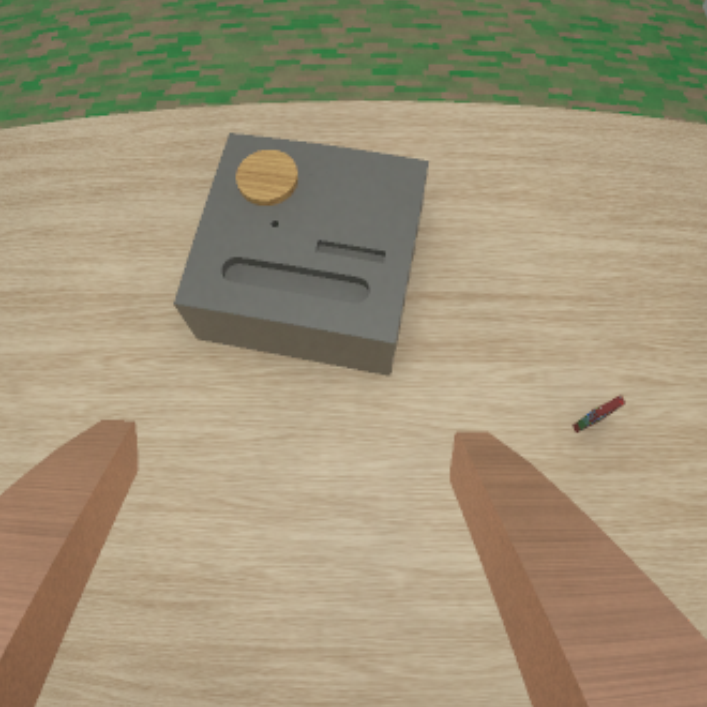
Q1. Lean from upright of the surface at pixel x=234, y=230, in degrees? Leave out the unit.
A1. 90

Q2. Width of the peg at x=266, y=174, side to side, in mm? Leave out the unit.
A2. 41

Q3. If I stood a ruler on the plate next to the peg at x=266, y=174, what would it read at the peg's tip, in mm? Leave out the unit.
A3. 7

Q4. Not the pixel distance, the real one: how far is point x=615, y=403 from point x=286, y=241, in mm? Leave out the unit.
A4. 234

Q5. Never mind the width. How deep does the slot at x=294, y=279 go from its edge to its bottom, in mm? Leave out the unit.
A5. 10

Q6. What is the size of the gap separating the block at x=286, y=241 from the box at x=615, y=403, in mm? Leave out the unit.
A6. 132

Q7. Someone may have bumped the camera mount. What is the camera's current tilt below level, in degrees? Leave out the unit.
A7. 71

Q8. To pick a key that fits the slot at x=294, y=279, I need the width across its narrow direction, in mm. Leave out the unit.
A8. 18

